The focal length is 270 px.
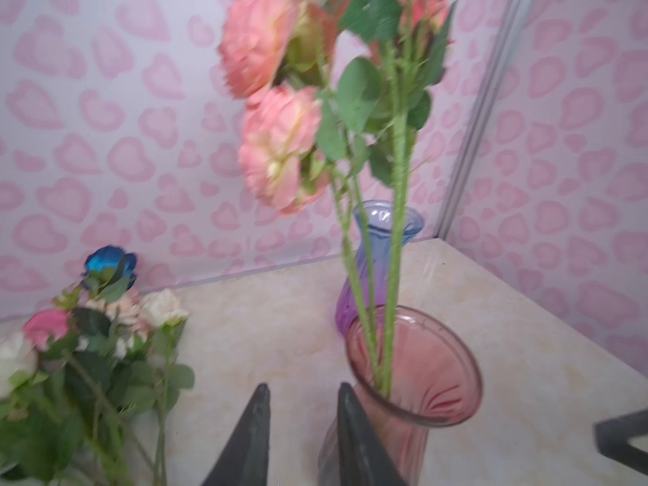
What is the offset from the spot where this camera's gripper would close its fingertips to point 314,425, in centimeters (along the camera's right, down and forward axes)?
(-0.6, 17.8, 27.1)

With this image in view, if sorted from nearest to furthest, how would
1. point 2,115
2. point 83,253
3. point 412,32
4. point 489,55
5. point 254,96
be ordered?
point 254,96 < point 412,32 < point 2,115 < point 83,253 < point 489,55

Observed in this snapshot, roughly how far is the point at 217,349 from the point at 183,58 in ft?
1.463

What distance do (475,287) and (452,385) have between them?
20.26 inches

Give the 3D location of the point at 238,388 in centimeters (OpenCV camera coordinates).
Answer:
(-12.7, 20.0, 39.1)

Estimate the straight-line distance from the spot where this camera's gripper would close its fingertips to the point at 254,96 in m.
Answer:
0.152

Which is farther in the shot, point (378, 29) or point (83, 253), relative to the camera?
point (83, 253)

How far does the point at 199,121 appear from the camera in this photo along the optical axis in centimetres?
46.7

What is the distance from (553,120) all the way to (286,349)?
2.316ft

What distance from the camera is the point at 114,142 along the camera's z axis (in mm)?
422

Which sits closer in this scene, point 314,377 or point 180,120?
point 314,377

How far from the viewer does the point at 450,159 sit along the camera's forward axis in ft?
2.535

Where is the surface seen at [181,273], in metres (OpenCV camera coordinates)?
(-0.313, 0.062, 0.571)

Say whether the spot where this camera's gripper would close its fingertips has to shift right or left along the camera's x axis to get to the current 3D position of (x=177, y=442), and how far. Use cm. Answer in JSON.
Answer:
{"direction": "left", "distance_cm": 17.5}

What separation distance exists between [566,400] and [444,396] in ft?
1.249

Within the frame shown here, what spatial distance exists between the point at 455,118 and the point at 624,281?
0.459 m

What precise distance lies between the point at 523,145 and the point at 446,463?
25.51 inches

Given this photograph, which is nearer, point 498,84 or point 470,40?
point 470,40

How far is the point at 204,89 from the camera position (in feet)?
1.477

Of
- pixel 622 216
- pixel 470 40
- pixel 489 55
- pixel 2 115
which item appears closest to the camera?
pixel 2 115

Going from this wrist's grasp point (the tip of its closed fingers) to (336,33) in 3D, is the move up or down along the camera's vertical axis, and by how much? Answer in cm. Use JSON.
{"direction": "up", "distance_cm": 17.3}

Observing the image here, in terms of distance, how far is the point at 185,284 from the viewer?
579 millimetres

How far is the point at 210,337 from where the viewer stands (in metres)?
0.457

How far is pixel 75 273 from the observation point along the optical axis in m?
0.477

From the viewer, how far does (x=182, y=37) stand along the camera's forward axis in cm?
40.8

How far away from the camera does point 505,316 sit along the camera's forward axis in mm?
593

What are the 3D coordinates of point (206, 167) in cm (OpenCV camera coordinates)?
(-22.7, -13.5, 50.4)
